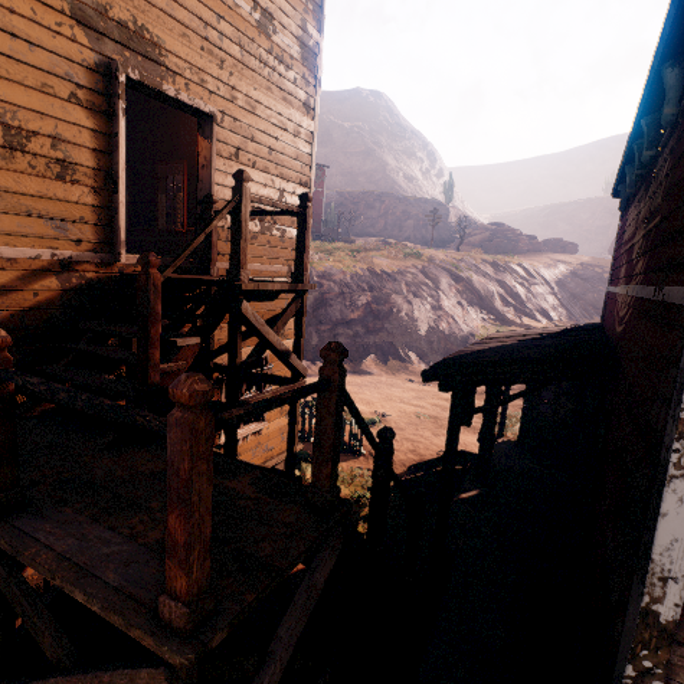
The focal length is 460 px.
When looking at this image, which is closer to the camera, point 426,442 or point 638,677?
point 638,677

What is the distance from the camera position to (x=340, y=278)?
2723 cm

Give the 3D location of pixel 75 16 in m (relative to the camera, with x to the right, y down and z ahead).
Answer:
(-2.92, -3.55, 4.87)

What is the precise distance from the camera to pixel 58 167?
4900 mm

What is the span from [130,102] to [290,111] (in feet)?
18.4

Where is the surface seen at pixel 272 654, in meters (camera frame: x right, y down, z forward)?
(-0.43, 1.92, 2.75)

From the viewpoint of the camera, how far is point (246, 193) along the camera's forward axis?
4884 mm

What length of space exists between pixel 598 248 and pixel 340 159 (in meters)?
40.8

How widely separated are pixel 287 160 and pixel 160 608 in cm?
826

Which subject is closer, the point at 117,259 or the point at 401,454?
the point at 117,259

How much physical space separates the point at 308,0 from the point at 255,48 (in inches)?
82.4

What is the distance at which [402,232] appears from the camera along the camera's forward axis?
57.4m

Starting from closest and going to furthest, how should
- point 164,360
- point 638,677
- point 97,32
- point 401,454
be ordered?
point 638,677, point 164,360, point 97,32, point 401,454

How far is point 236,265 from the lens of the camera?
4.94 meters

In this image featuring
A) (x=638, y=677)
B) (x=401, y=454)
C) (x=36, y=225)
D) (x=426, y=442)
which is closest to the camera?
(x=638, y=677)

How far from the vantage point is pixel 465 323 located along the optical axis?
96.1 feet

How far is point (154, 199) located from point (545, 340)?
975cm

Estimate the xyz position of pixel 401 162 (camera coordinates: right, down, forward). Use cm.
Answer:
(904, -2842, 7479)

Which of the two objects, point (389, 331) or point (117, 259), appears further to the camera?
point (389, 331)

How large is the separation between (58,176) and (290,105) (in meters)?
5.06

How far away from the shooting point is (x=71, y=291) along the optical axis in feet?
17.1

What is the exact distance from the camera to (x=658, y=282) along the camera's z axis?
148 inches

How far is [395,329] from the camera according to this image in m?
26.8
